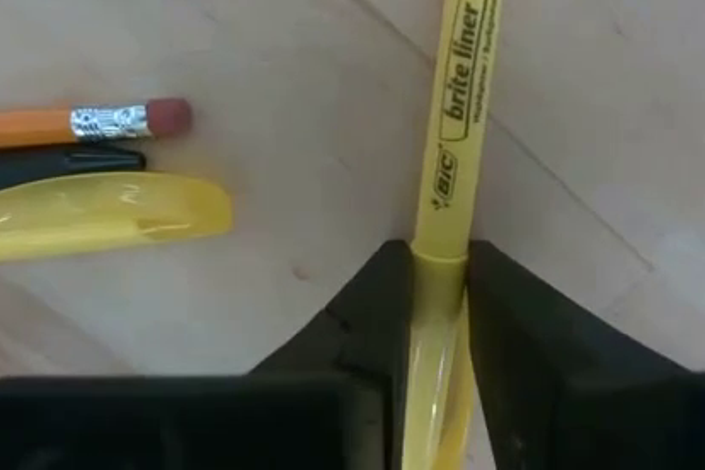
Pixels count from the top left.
Query: To check whether a tray fits between them, you run a ruler from the yellow highlighter located at (467, 62) toward the orange pencil located at (4, 126). Which way in the picture does it point, right or left?
A) left B) right
Result: A) left
Query: Which thirds line would the orange pencil located at (4, 126) have to cross the centre of the frame to reach: right or left?
A) right B) left
Result: A) right
